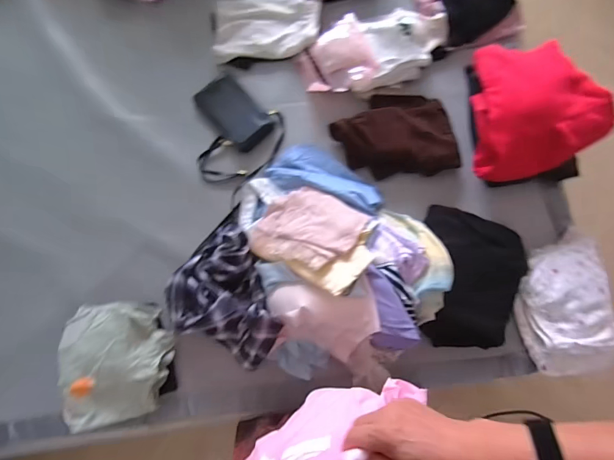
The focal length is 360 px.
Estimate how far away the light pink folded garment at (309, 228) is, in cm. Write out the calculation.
Endpoints: (267, 207), (353, 248)
True size ≈ 20.2 cm
Size in pixels = √((353 - 267)² + (248 - 207)²) = 95 px
Depth = focal length · true size / size in pixels = 360 · 20.2 / 95 = 76.5 cm
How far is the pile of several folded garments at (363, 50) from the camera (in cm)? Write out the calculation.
Endpoints: (297, 56), (443, 41)
True size ≈ 35.4 cm
Size in pixels = √((443 - 297)² + (56 - 41)²) = 147 px
Depth = focal length · true size / size in pixels = 360 · 35.4 / 147 = 86.7 cm
